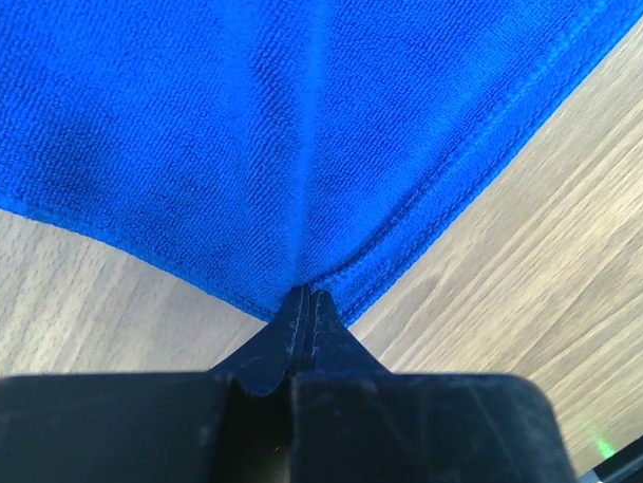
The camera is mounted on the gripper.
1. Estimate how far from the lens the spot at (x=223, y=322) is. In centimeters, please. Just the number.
15.5
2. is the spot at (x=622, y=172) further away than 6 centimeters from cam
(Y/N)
Y.
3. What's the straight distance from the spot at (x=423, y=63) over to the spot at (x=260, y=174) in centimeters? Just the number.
5.7
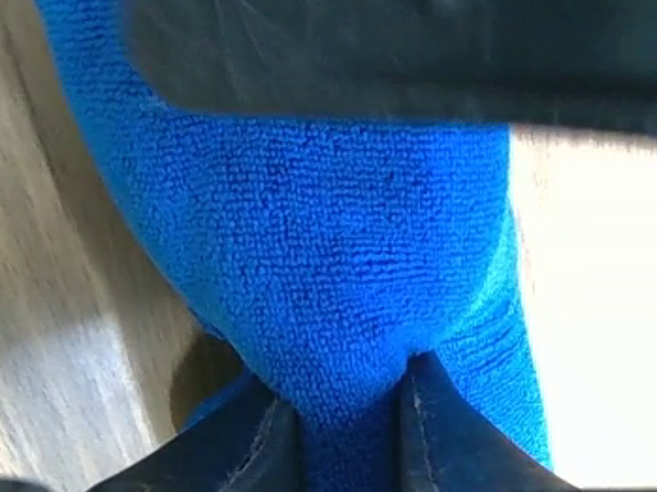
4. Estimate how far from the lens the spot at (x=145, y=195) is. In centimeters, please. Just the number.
10.7
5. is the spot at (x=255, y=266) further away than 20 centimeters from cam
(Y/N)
N.
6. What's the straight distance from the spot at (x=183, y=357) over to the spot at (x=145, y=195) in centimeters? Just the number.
6.4
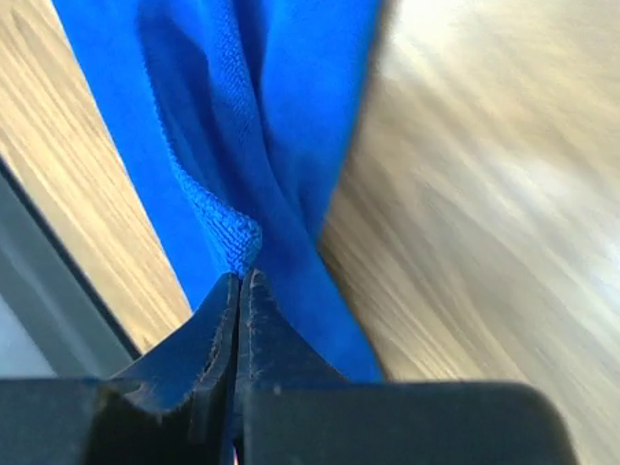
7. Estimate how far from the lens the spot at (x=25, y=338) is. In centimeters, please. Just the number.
47.0
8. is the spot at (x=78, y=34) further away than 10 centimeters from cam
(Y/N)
Y.
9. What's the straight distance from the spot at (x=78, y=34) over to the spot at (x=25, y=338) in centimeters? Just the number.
32.2
